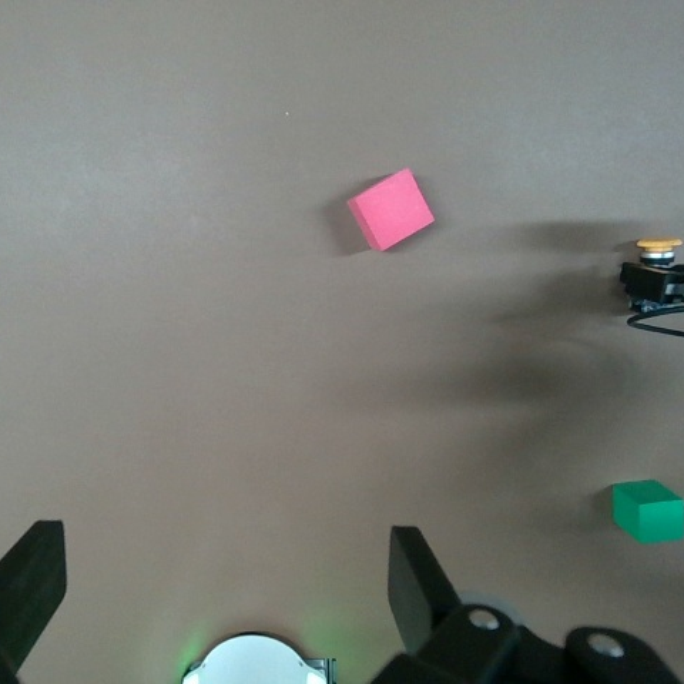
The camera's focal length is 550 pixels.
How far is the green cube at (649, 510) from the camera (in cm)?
63.0
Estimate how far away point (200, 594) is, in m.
0.703
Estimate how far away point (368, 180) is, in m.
0.594
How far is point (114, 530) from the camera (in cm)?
68.8
